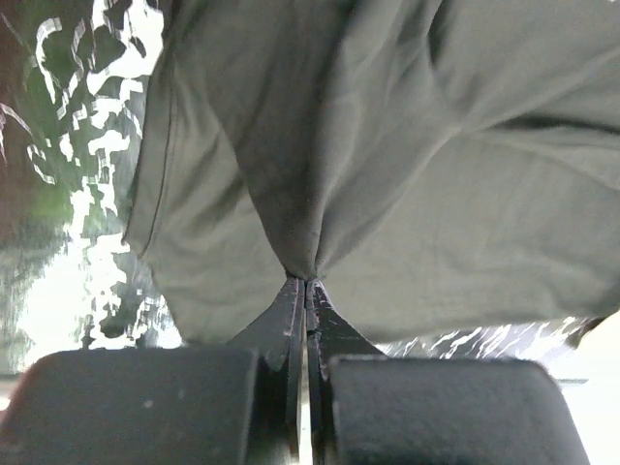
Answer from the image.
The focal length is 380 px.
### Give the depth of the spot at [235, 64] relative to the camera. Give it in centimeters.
22.5 cm

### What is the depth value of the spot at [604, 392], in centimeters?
77.9 cm

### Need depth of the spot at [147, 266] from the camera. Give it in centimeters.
29.0 cm

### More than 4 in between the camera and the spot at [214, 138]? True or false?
true

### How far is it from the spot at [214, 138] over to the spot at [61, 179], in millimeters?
98 mm

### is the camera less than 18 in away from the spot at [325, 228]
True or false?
true

